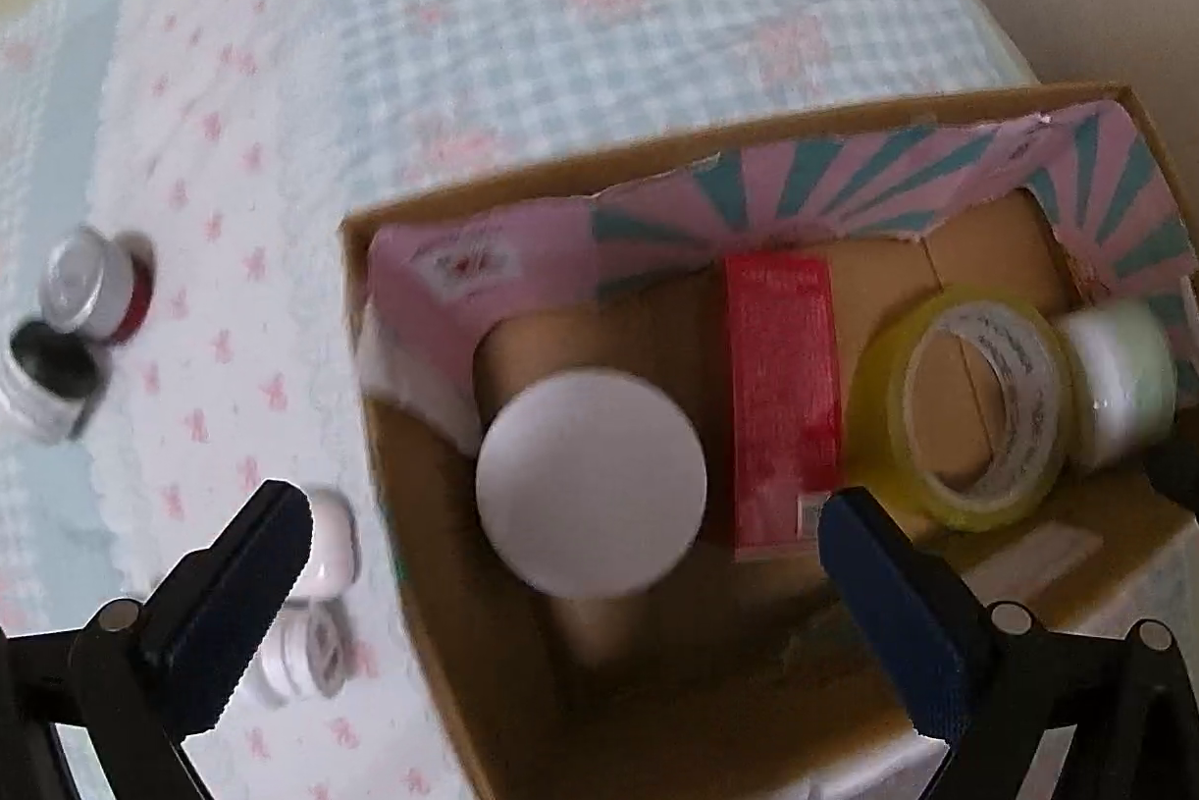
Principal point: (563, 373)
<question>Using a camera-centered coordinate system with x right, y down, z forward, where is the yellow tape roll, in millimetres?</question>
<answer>(181, 38, 223)</answer>
